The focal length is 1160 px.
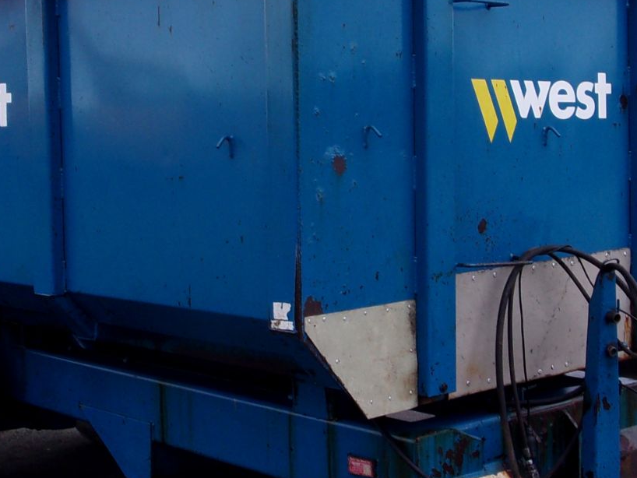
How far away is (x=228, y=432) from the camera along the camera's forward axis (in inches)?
162

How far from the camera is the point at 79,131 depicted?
4.24 metres

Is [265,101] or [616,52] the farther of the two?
[616,52]

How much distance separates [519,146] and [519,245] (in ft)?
1.14

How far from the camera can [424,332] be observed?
3693 millimetres

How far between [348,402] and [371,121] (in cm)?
94

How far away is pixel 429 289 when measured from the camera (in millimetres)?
3680

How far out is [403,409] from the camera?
3680mm

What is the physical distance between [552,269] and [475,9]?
993mm

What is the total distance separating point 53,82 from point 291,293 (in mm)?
1476

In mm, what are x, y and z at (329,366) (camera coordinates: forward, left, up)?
(3457, -32, -374)

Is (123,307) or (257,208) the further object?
(123,307)

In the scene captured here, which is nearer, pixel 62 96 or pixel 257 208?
pixel 257 208

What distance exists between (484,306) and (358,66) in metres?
0.98

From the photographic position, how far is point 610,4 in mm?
4338

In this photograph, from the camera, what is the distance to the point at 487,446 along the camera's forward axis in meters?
3.84

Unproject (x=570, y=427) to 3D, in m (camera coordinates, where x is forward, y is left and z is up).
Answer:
(4.11, -0.89, -0.66)

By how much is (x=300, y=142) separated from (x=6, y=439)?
487cm

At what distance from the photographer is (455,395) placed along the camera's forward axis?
151 inches

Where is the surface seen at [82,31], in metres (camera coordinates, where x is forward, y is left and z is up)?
(4.17, 0.86, 0.75)

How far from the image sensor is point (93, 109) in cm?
416
